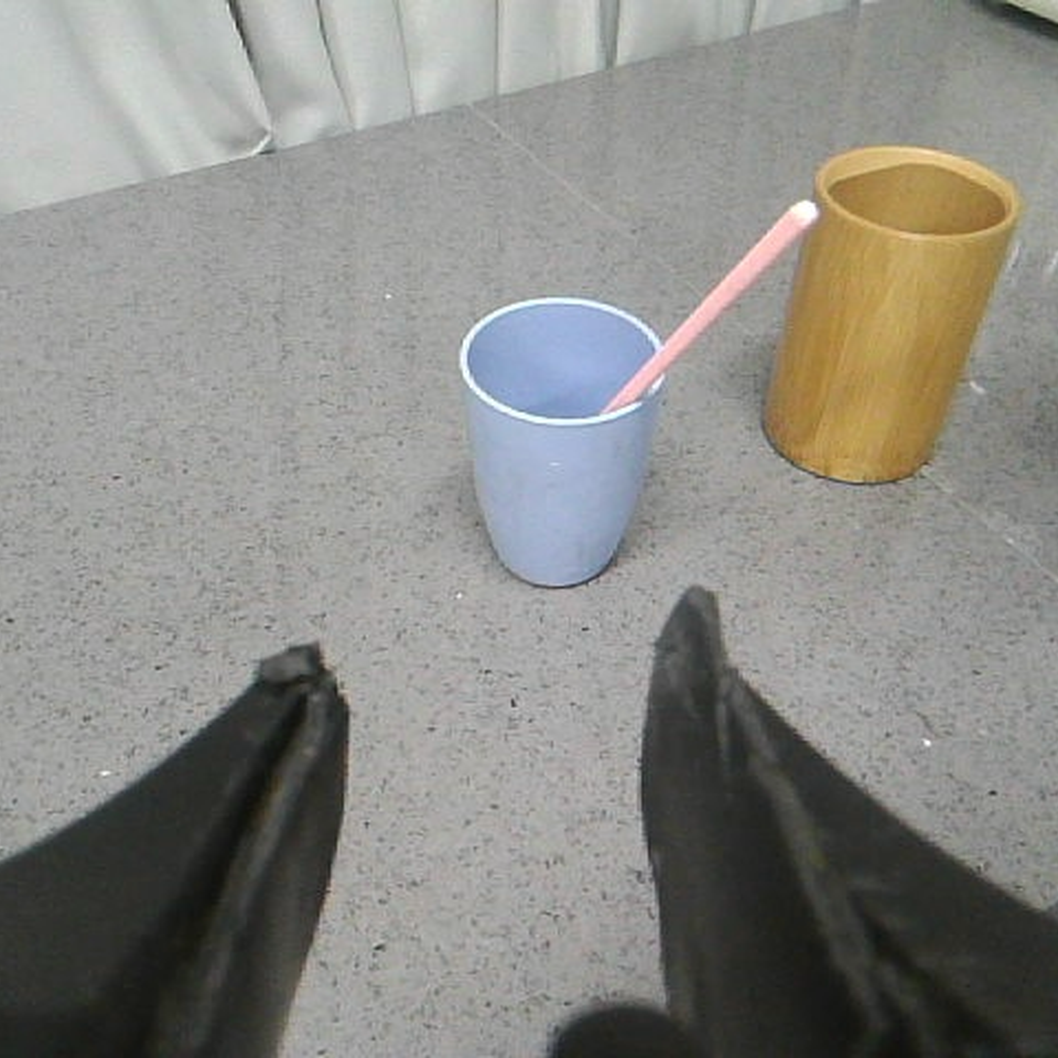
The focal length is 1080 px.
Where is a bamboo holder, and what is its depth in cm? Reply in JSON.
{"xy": [884, 307], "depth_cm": 44.4}
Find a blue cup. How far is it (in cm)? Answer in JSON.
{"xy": [560, 435], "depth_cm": 38.4}
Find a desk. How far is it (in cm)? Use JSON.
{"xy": [139, 439], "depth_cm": 53.6}
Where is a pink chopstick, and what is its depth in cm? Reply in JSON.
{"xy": [710, 303], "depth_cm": 34.2}
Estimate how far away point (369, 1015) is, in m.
0.338
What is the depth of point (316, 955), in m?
0.352
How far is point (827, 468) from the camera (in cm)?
50.8
